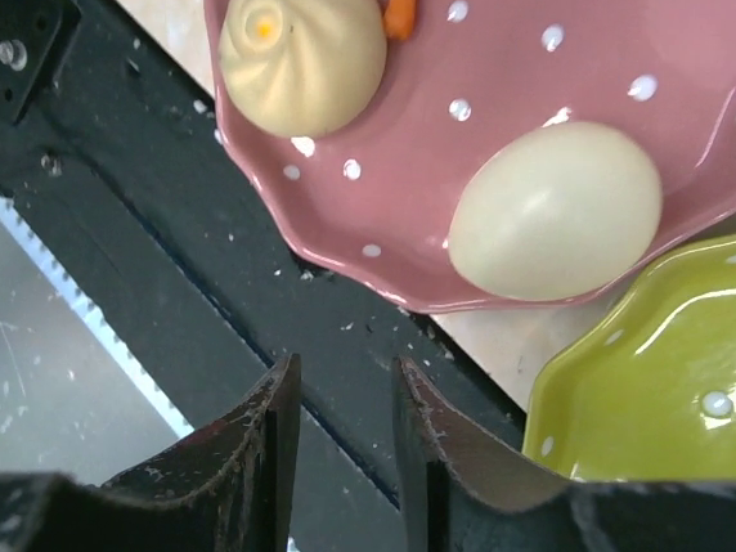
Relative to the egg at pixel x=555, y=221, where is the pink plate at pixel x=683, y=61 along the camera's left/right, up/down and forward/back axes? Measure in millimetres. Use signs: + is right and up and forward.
+47, +52, +20

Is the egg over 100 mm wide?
No.

